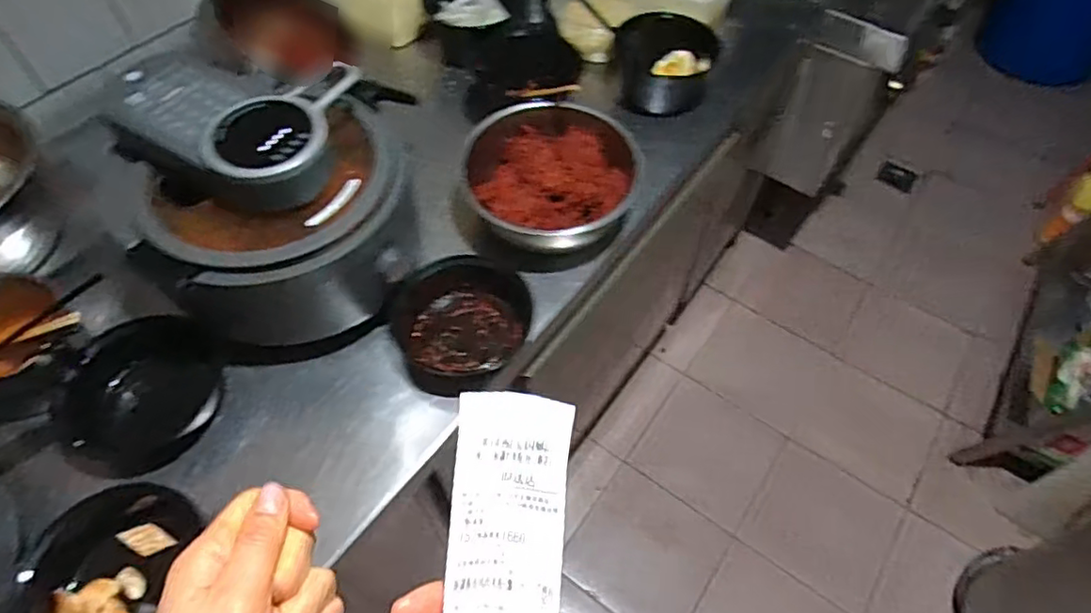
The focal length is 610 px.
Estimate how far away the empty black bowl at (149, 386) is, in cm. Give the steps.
Edge pixels: (61, 396), (223, 396)
Physical size ≈ 18.6 cm
Size in pixels = 223 − 61 = 162 px
Depth = focal length × physical size / size in pixels = 610 × 18.6 / 162 = 70.0 cm
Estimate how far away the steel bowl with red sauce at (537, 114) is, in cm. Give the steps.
Edge pixels: (461, 172), (641, 172)
Physical size ≈ 25.3 cm
Size in pixels = 641 − 461 = 180 px
Depth = focal length × physical size / size in pixels = 610 × 25.3 / 180 = 85.7 cm
